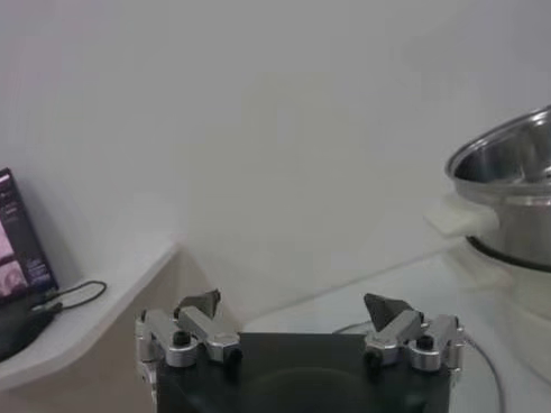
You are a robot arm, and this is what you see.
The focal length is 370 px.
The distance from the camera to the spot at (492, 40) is 0.607 metres.
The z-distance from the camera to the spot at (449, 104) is 0.634 metres.
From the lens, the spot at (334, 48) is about 0.639 metres away.
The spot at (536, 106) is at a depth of 0.620 metres.
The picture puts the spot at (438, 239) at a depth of 0.670 metres.
